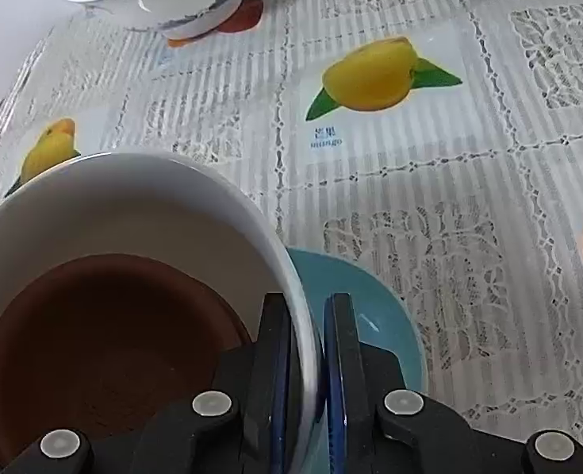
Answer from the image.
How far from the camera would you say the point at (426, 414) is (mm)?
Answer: 77 mm.
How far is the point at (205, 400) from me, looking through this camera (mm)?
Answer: 83 mm.
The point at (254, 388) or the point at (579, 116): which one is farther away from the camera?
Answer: The point at (579, 116).
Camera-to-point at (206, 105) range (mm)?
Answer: 303 mm.
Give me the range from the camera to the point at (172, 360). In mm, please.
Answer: 124 mm.
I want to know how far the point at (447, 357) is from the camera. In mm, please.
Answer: 185 mm.
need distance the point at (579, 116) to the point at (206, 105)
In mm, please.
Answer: 223 mm.
